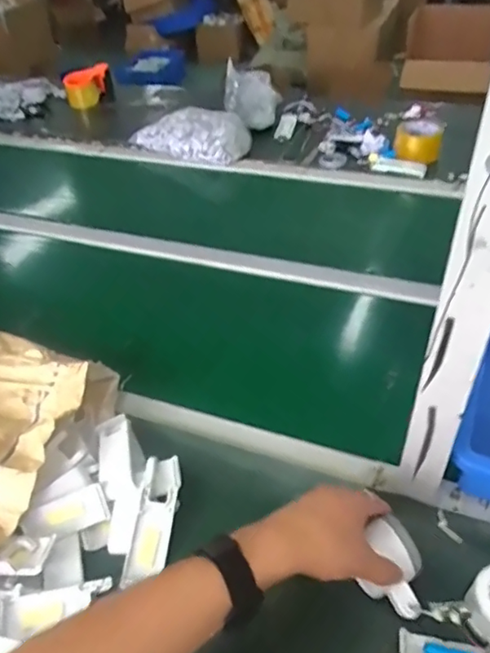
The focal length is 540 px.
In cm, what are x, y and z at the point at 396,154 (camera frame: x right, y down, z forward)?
(34.0, -38.6, 122.6)

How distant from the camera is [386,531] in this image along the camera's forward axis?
493mm

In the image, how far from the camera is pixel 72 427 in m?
0.64

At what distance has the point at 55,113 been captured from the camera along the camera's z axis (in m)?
1.83

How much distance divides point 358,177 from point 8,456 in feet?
3.10

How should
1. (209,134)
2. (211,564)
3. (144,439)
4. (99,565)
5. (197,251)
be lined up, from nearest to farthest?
(211,564) < (99,565) < (144,439) < (197,251) < (209,134)

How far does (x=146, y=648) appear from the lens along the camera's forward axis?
1.076 ft

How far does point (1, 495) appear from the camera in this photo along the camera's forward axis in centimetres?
57.1

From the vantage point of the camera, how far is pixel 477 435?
1.989 ft

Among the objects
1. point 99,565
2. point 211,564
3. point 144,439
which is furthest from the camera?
point 144,439

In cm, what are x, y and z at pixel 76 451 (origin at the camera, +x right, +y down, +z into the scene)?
(-19.5, 14.4, 61.7)

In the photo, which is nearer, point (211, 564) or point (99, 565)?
point (211, 564)

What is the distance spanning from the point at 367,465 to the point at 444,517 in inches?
3.80

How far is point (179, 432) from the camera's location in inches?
26.23

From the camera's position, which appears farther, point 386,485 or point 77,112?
point 77,112

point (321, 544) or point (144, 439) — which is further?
point (144, 439)

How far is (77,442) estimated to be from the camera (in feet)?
2.06

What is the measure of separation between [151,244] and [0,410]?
0.58m

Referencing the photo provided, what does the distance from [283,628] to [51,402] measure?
1.177 feet

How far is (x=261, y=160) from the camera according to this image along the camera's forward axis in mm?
1268

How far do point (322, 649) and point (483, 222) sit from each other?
0.40 metres

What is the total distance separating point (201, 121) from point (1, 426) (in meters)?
0.96

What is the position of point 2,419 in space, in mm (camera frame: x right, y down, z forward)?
(-287, 110, 631)
